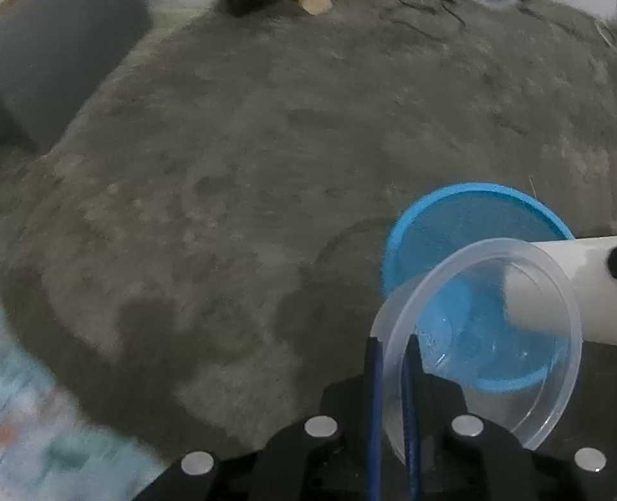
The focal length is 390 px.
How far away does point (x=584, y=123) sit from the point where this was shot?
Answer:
approximately 76.8 centimetres
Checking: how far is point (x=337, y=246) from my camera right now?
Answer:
approximately 67.6 centimetres
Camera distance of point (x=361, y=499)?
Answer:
approximately 6.0 centimetres
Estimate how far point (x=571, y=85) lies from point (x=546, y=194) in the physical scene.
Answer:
approximately 43.5 centimetres
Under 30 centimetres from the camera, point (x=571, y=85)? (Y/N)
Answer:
N
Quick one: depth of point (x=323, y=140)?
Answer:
approximately 78.6 centimetres
